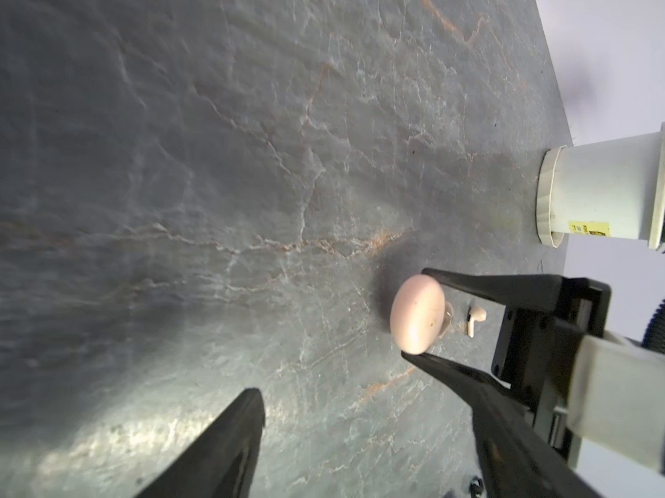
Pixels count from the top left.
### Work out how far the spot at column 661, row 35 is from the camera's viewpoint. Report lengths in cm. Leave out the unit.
35.7

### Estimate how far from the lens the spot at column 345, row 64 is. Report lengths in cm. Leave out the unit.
15.7

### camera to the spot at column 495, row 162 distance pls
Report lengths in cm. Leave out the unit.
30.1

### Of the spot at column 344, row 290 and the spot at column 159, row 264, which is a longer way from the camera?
spot at column 344, row 290

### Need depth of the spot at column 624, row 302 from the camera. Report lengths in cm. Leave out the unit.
57.4

